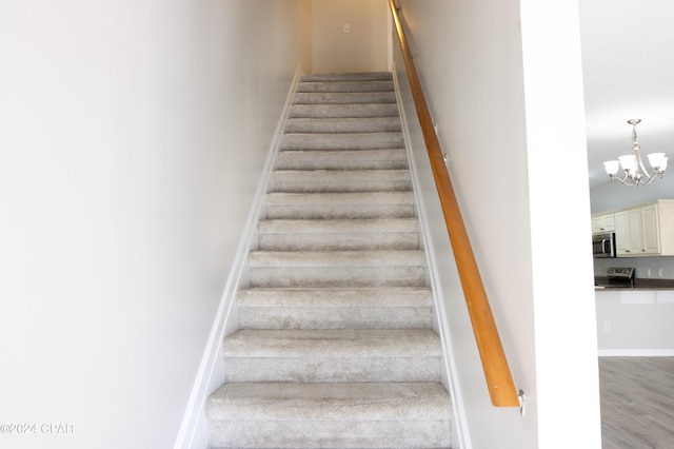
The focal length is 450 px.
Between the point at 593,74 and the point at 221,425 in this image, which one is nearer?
the point at 221,425

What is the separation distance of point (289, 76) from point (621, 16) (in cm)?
282

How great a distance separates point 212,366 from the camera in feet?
6.30

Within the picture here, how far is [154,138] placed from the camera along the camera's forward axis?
1.44m

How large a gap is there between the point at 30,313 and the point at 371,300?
1.64 metres

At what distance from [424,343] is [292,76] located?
11.3 feet

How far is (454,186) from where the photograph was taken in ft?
6.16

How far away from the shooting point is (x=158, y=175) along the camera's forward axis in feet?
4.80

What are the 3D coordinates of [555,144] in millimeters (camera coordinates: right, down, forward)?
(523, -190, 1072)

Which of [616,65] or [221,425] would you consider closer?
[221,425]

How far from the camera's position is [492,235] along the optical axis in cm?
139

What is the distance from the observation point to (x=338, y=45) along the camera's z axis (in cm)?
639

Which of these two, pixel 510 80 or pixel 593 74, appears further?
pixel 593 74

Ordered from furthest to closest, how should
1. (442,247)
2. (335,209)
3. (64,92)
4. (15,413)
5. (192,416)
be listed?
(335,209)
(442,247)
(192,416)
(64,92)
(15,413)

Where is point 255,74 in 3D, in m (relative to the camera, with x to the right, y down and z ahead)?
(-0.54, -0.98, 2.94)

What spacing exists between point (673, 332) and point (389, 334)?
16.2ft

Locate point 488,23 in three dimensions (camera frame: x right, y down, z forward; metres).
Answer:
(0.47, -0.63, 1.40)

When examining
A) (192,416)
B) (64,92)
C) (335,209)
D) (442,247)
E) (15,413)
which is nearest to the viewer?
(15,413)

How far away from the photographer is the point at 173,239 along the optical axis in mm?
1577

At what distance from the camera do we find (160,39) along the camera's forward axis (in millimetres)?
1496

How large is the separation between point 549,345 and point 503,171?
483 millimetres

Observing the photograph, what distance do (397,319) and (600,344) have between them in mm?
4221

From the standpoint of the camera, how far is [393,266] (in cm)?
260
